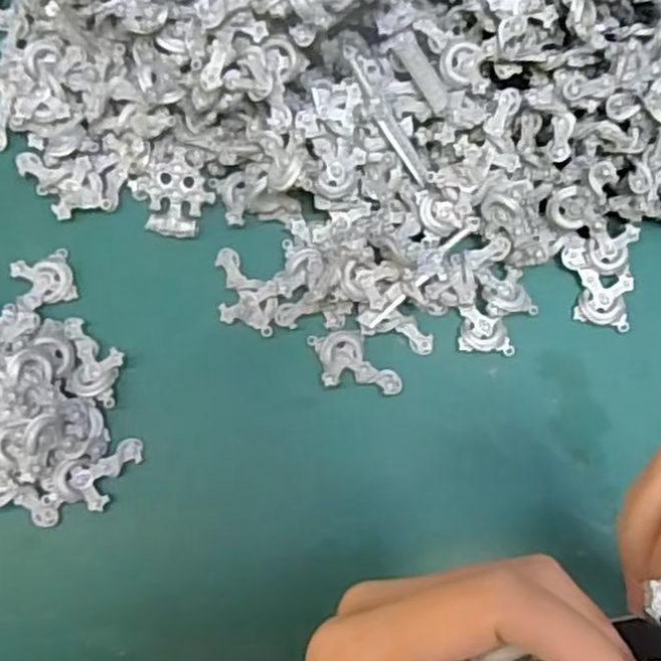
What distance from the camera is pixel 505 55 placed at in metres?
0.367

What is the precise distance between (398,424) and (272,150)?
150 millimetres

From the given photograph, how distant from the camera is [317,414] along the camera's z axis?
1.241 feet

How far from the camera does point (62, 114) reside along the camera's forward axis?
0.400 meters

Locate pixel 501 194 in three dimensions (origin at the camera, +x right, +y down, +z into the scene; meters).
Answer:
(0.085, -0.066, 0.367)

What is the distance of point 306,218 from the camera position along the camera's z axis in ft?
1.310

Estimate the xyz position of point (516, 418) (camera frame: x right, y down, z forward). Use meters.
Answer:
(0.097, 0.046, 0.382)

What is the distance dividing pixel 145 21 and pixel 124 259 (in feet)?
0.385

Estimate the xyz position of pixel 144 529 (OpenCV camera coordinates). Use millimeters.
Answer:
(-93, 101, 372)

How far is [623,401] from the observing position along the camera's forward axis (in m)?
0.381

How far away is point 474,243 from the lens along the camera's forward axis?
1.299ft

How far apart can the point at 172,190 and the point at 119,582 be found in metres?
0.201

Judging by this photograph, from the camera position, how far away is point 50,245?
1.313ft

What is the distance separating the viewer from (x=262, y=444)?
0.379 meters

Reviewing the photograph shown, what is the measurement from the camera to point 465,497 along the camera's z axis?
36.9 cm
